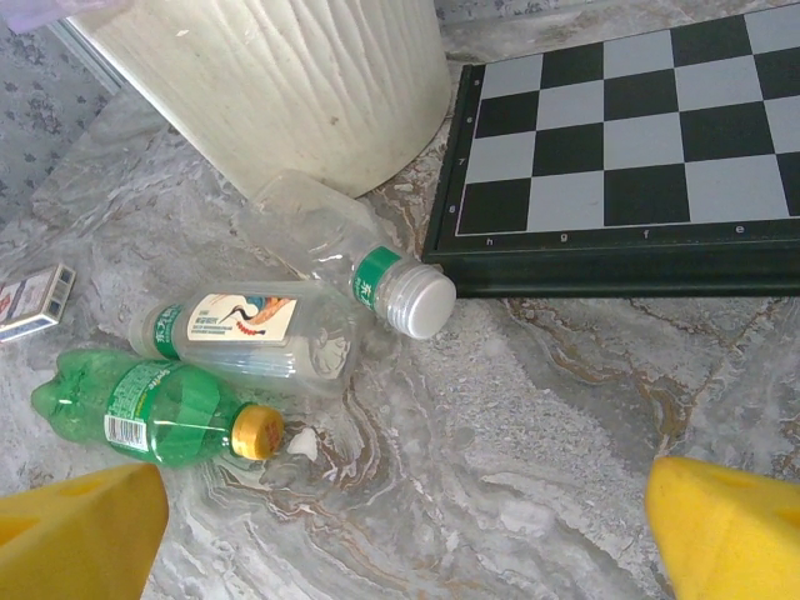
Question: Which side of the gripper, left or right, faces away from the green bottle at column 165, row 413 in the camera image?
Answer: Right

Question: If the white-capped bottle at column 323, row 234 were in the middle of the frame, which direction, left or right, would the camera turn to put the green bottle at column 165, row 413 there instead?
Answer: Left

Question: Viewed upside down, would the green bottle at column 165, row 413 look lower in the photo than the white-capped bottle at column 323, row 234?
Answer: No

Question: If someone said the camera shows the white-capped bottle at column 323, row 234 on the gripper's left, would you disagree or agree?
Answer: Agree

